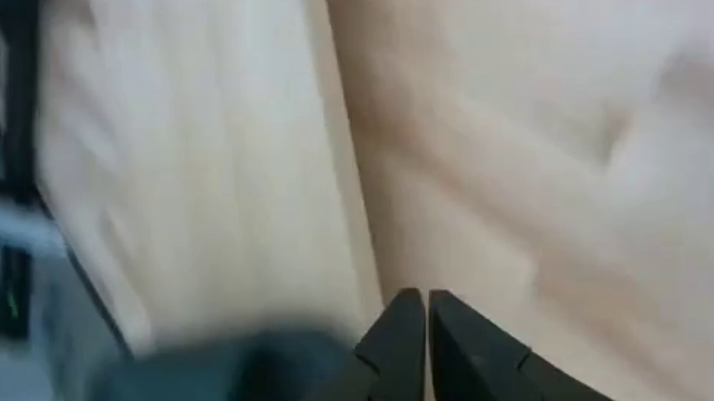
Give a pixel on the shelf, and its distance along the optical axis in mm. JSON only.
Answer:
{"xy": [347, 243], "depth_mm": 195}

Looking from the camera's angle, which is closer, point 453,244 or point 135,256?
point 453,244

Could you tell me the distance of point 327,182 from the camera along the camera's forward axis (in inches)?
7.90

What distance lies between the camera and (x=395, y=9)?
0.22 metres

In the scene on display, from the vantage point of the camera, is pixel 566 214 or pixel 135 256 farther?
pixel 135 256

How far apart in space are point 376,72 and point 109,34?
0.19 meters

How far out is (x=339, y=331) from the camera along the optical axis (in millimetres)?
199

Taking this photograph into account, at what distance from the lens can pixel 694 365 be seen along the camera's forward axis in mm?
150

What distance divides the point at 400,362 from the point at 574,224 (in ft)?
0.42

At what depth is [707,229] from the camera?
14.6 cm

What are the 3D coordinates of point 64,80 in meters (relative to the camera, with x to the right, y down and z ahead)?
(-0.292, -0.120, 0.522)

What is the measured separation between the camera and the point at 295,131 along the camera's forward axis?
0.21 metres

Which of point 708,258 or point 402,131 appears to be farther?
point 402,131

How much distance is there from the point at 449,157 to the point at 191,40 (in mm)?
146

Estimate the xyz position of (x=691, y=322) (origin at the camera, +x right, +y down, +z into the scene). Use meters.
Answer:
(0.108, 0.039, 0.150)

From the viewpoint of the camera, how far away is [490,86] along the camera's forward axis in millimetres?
194

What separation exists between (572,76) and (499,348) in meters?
0.13

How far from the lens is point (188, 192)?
28.3 cm
